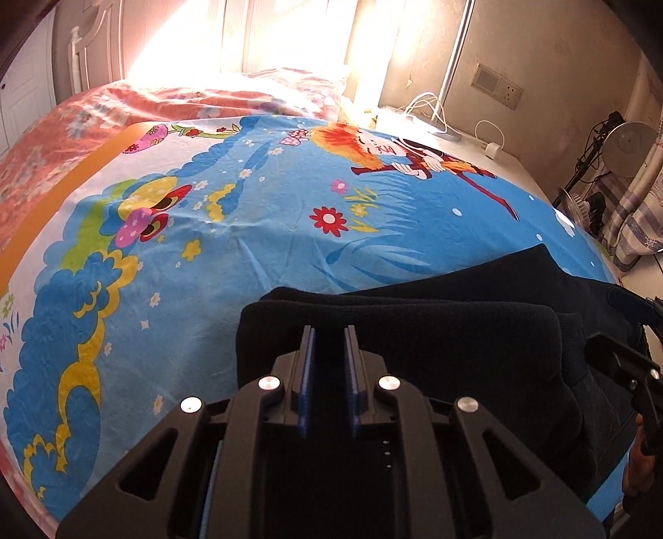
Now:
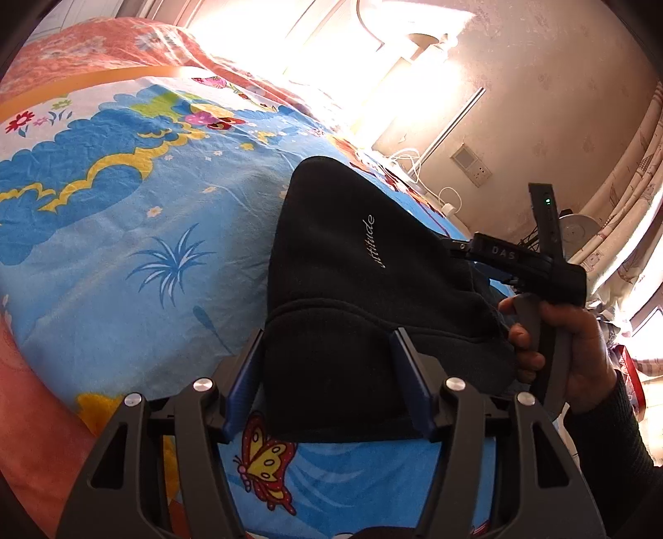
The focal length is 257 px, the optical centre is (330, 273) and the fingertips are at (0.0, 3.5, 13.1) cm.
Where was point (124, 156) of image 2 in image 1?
[73, 369]
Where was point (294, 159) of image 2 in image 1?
[258, 238]
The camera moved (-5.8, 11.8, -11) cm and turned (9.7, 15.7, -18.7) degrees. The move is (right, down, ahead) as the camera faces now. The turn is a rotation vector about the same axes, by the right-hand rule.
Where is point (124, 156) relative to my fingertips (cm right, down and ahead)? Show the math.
Same point in image 1: (73, 369)
Lens distortion: too large to triangulate
Estimated depth ~ 15.2 cm
Right of the camera ~ -18.0 cm
Down from the camera ~ -10.3 cm
Offset = (right, down, depth) - fingertips = (-18.0, -10.3, 15.2) - (0.0, 3.5, 13.1) = (-18.0, -13.8, 2.1) cm
Between the fingers? no
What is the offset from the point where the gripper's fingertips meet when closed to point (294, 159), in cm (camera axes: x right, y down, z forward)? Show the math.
Same point in image 1: (258, 238)
Lens distortion: small
With the camera's turn undone = (258, 238) rotated by (-9.7, -15.7, 18.7) degrees = (187, 244)
Disparity in x = 187 - 294 = -107 px
Pixels from centre = 187 - 330 = -143 px
Depth = (focal length * move right - pixels from centre * move ahead) / disparity = (257 * (-5.8) - (-143) * (-11)) / (-107) = (-1490.6 - 1573) / (-107) = -3063.6 / (-107) = 28.6 cm
Right of the camera ~ -4.4 cm
Down from the camera ~ -13.8 cm
Offset = (right, down, depth) - fingertips = (-4.4, -13.8, 28.6) - (0.0, 3.5, 13.1) = (-4.4, -17.3, 15.5) cm
Between the fingers? no
